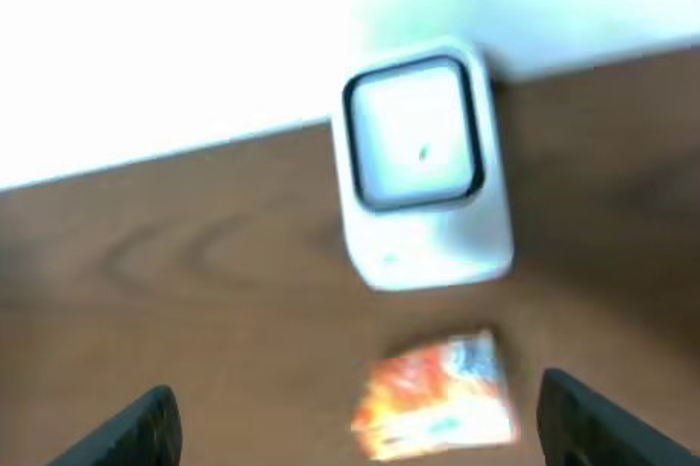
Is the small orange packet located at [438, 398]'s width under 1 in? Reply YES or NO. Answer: NO
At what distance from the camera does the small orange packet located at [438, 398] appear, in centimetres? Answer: Approximately 28.2 cm.
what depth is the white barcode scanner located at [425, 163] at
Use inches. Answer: It's roughly 10.7 in from the lens.
